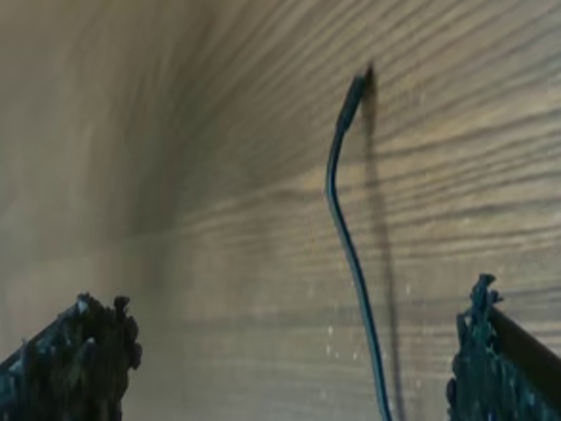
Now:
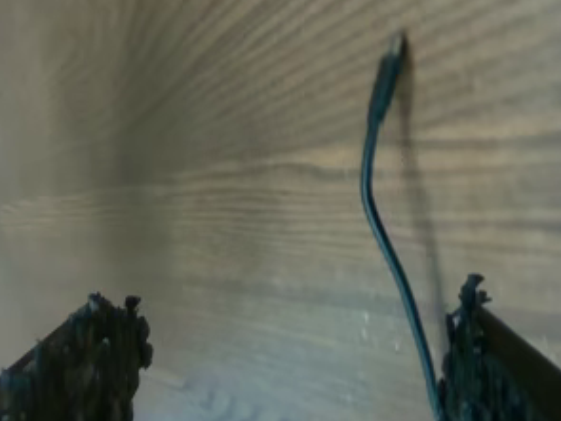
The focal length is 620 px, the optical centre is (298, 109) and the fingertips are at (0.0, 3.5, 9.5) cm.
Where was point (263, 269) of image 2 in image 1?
[247, 300]
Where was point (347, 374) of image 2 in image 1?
[310, 398]
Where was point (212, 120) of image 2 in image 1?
[219, 161]
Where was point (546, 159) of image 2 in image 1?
[471, 153]
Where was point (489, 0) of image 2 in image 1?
[431, 30]
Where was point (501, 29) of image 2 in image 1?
[438, 51]
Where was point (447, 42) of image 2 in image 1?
[401, 67]
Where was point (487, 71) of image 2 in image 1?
[429, 86]
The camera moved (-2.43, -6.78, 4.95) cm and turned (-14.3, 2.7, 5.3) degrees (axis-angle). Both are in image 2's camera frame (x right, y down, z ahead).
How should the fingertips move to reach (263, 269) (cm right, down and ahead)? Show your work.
Match in image 1: (247, 300)
Lens distortion: small
With the camera's turn undone = (247, 300) rotated by (14.3, -2.7, -5.3) degrees = (230, 145)
Parallax in y = 145 − 269 = -124 px
Pixels from centre = 145 − 109 = 36 px
Depth = (focal length × move down − pixels from centre × move ahead) / parallax = (620 × (-6.78) − 36 × 4.95) / (-124) = (-4203.6 − 178.2) / (-124) = -4381.8 / (-124) = 35.3 cm
Right of the camera = (x − centre x) × depth / focal length = (263 − 298) × 35.3 / 620 = -2.0 cm
Down from the camera = (y − centre y) × depth / focal length = (269 − 109) × 35.3 / 620 = 9.1 cm
From the fingertips = (right, down, depth) − fingertips = (-2.0, 9.1, 35.3) − (0.0, 3.5, 9.5) = (-2.0, 5.6, 25.8) cm
Between the fingers? no
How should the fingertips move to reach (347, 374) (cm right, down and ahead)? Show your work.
Match in image 1: (310, 398)
Lens distortion: small
With the camera's turn undone = (310, 398) rotated by (14.3, -2.7, -5.3) degrees = (299, 225)
Parallax in y = 225 − 374 = -149 px
Pixels from centre = 225 − 109 = 116 px
Depth = (focal length × move down − pixels from centre × move ahead) / parallax = (620 × (-6.78) − 116 × 4.95) / (-149) = (-4203.6 − 574.2) / (-149) = -4777.8 / (-149) = 32.1 cm
Right of the camera = (x − centre x) × depth / focal length = (347 − 298) × 32.1 / 620 = 2.5 cm
Down from the camera = (y − centre y) × depth / focal length = (374 − 109) × 32.1 / 620 = 13.7 cm
From the fingertips = (right, down, depth) − fingertips = (2.5, 13.7, 32.1) − (0.0, 3.5, 9.5) = (2.5, 10.2, 22.6) cm
Between the fingers? no
